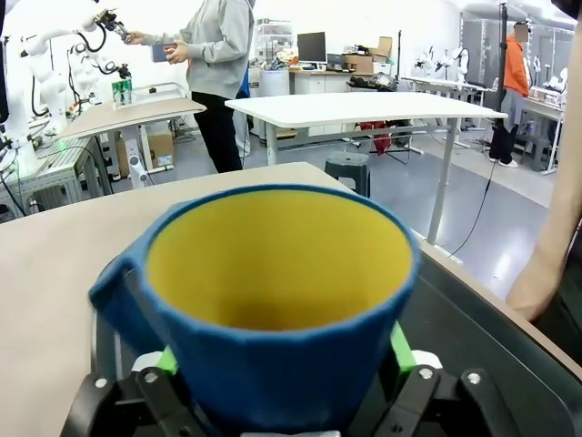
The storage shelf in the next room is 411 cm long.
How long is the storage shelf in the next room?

The storage shelf in the next room is 411 cm long.

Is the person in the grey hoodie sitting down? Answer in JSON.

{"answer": "no"}

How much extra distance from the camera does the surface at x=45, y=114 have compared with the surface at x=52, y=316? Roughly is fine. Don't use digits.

Five feet.

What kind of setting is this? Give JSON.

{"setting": "robotics lab or workshop"}

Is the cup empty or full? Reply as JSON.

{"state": "empty"}

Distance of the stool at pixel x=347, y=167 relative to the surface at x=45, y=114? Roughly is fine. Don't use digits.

Seven feet.

